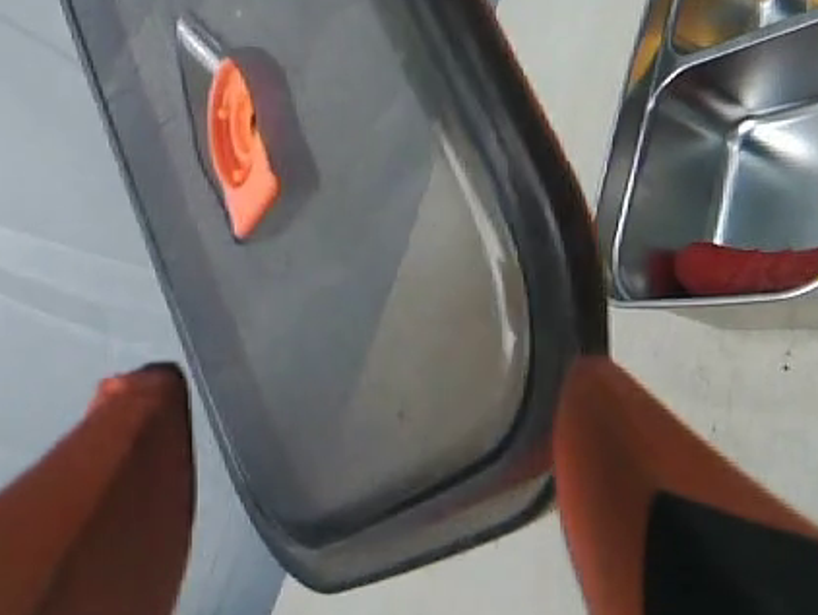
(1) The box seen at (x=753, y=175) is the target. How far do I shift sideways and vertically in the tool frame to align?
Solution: You'd move 18.1 centimetres right and 8.5 centimetres down.
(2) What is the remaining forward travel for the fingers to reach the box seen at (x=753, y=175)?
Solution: Looks like 32.3 centimetres.
